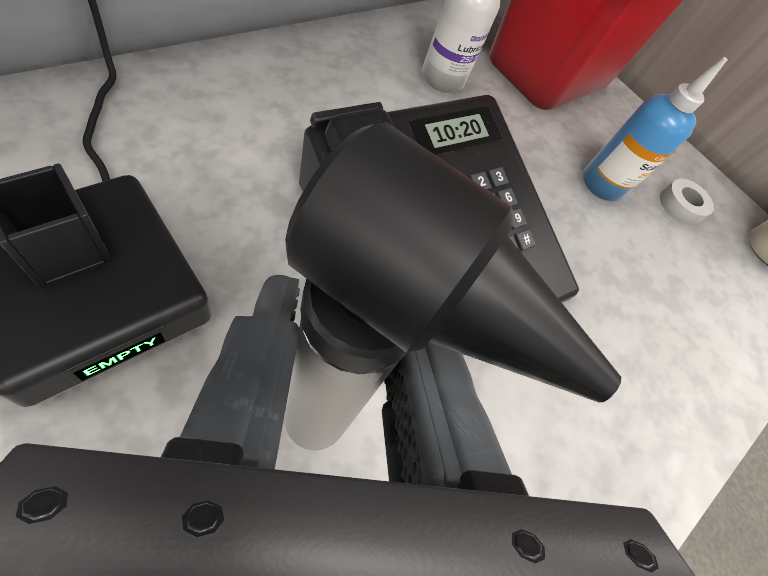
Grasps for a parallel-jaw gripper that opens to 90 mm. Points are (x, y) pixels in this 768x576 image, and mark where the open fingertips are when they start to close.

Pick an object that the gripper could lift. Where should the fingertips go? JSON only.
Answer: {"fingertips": [[658, 181], [708, 228]]}

